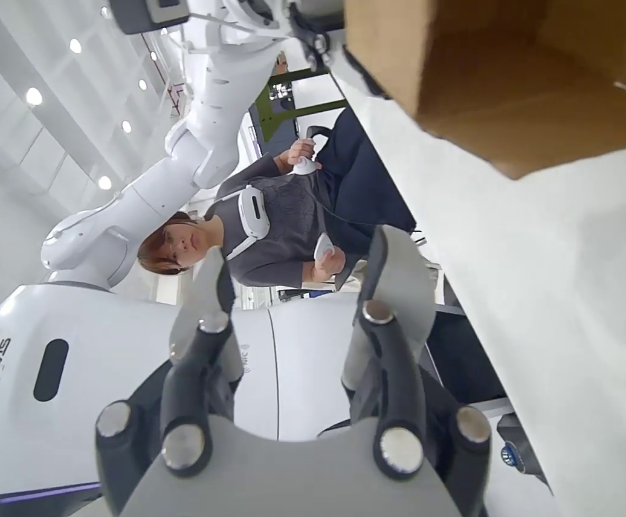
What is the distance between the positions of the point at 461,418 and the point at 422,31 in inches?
4.16

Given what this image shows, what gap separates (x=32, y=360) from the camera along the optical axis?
0.987 ft

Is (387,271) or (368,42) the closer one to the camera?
(387,271)

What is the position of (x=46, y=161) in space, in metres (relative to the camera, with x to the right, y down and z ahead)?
(-4.222, -1.521, 4.128)

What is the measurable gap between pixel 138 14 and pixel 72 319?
366 mm

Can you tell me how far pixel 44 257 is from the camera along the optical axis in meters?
0.450

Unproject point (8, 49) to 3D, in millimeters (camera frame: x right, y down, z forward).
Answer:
(-4440, -3026, 3479)

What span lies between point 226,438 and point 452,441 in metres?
0.052

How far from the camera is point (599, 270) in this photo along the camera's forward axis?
125 mm

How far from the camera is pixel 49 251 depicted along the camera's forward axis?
0.446 m

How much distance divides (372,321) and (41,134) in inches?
243.10

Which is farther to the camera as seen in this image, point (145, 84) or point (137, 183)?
point (145, 84)

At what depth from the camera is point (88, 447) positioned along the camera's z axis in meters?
0.298

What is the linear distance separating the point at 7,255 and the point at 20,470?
5.100 metres

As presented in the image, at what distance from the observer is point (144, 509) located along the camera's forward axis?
0.049 metres

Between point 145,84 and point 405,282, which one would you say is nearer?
point 405,282

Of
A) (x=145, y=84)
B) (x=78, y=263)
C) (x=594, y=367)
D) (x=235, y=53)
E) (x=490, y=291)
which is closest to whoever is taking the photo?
(x=594, y=367)

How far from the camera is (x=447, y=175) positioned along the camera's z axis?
23.7cm

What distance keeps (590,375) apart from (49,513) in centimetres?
52.8

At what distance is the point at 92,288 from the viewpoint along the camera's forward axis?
0.437 m

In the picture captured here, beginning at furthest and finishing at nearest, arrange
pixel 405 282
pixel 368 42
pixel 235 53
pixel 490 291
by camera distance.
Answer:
pixel 235 53
pixel 490 291
pixel 368 42
pixel 405 282

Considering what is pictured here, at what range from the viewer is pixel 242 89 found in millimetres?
347

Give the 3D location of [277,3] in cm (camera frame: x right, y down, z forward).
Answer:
(-2.3, -16.5, 17.2)
